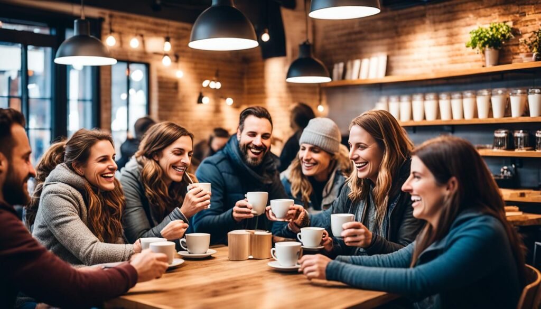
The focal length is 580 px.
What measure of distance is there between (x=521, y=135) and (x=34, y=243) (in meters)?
5.13

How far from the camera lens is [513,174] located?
6.20 m

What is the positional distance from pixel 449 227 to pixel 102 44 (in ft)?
10.7

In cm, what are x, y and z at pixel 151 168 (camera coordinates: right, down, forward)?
(-69, 8, 339)

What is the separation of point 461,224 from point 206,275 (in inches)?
41.5

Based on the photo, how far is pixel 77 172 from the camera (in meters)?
2.86

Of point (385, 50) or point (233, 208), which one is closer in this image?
point (233, 208)

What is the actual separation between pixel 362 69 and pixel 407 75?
2.29 feet

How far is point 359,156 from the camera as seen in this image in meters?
2.97

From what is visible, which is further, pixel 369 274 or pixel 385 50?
pixel 385 50

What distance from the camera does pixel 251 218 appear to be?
11.8 ft

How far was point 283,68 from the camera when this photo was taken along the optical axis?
27.3 feet

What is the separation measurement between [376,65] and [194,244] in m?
5.33

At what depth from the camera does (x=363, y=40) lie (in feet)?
25.9

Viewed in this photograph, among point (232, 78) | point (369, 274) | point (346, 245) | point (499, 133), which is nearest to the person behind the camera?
point (369, 274)

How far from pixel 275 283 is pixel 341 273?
28 cm

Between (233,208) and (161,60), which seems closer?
(233,208)

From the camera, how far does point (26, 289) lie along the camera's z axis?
6.17 feet

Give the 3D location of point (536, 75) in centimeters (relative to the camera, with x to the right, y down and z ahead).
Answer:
(278, -82, 611)

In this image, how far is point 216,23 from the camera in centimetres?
314

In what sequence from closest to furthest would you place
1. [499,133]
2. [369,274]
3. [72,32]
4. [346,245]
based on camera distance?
[369,274] → [346,245] → [499,133] → [72,32]

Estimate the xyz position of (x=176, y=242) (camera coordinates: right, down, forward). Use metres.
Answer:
(-0.53, 0.50, 3.30)

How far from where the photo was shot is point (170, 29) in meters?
8.41
